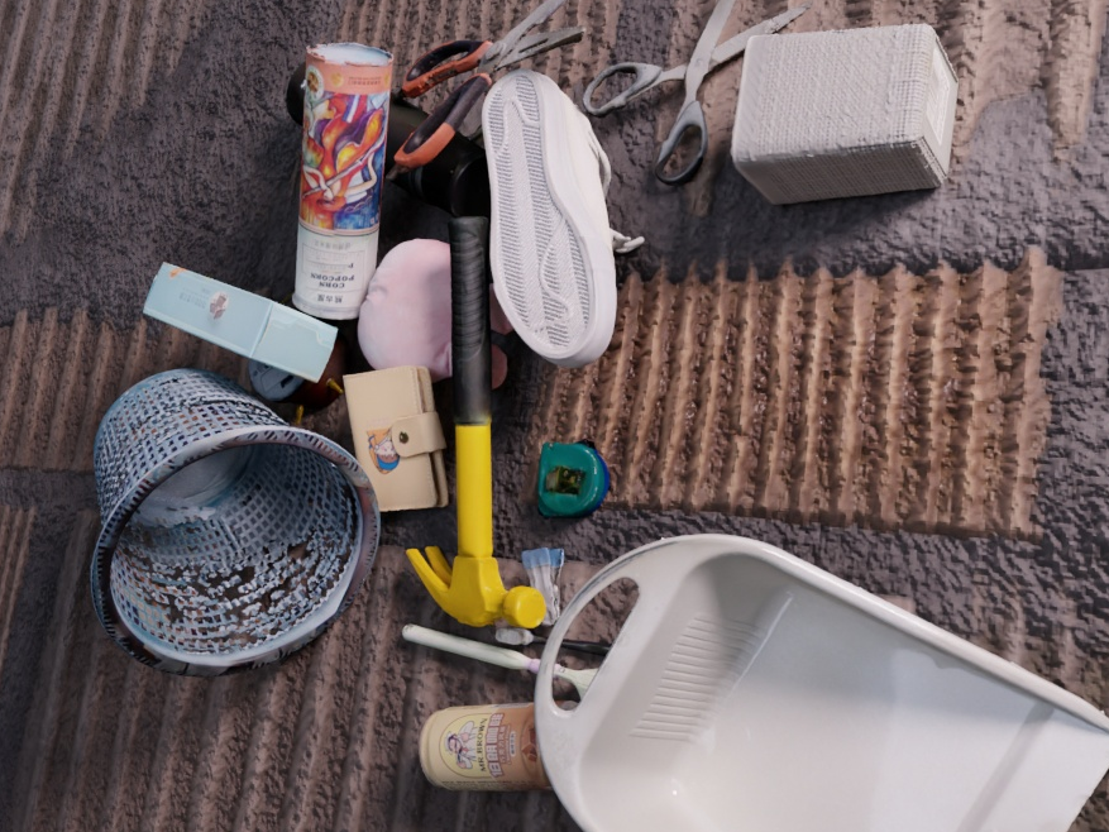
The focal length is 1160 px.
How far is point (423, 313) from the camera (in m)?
0.903
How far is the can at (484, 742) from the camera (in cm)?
80.5
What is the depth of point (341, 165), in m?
0.917
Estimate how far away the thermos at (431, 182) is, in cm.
100.4
